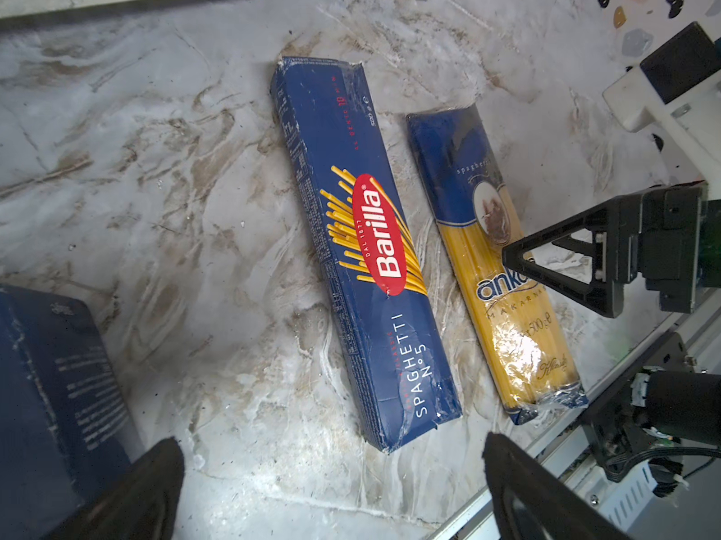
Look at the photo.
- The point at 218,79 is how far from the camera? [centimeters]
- Roughly 22.7cm.
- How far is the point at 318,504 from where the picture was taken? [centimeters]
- Estimated at 20.4cm.
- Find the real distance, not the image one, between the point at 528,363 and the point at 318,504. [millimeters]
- Roughly 206mm in a straight line.
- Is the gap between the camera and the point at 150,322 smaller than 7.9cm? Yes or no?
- no
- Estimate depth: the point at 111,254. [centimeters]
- 17.8cm.
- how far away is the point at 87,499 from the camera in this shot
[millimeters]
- 105mm from the camera.
